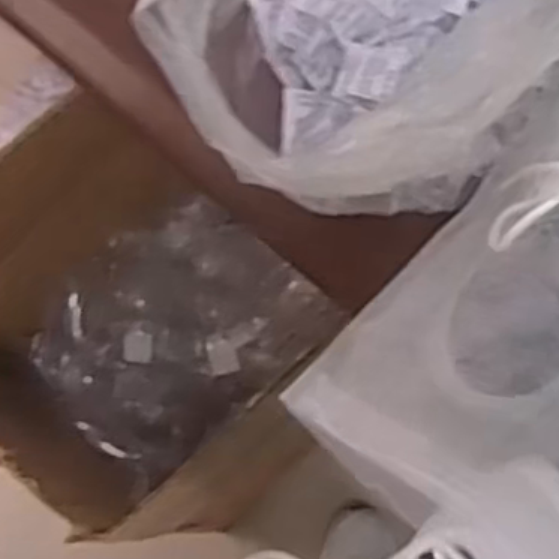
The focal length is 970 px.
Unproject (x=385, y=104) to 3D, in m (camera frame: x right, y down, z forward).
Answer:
(0.065, -0.104, 0.595)

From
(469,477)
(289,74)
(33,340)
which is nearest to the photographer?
(469,477)

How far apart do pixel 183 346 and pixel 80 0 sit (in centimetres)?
46.5

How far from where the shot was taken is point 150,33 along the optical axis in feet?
1.808

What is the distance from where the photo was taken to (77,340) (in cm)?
119.7

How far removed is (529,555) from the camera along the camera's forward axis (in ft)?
1.576

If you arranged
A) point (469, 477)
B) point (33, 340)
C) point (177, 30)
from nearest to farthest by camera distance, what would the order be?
point (469, 477)
point (177, 30)
point (33, 340)

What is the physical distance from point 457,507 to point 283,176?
0.681ft

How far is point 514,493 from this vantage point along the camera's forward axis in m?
0.487

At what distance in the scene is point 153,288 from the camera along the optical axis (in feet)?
3.855

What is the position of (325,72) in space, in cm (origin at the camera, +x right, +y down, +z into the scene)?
(3.1, -13.1, 64.1)

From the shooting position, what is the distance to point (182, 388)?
1195 mm

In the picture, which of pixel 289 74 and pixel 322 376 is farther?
pixel 289 74

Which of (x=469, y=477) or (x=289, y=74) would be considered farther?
(x=289, y=74)

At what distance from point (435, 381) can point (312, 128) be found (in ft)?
0.693

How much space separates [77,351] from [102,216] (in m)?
0.183

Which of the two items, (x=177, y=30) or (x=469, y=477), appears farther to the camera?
(x=177, y=30)

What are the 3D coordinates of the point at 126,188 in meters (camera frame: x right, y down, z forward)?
(-0.161, -0.095, 1.090)

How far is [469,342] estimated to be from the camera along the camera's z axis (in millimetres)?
519

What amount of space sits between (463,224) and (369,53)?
124 millimetres

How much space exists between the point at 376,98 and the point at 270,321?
0.550 m

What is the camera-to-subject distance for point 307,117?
2.159 feet

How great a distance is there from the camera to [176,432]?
1190 mm
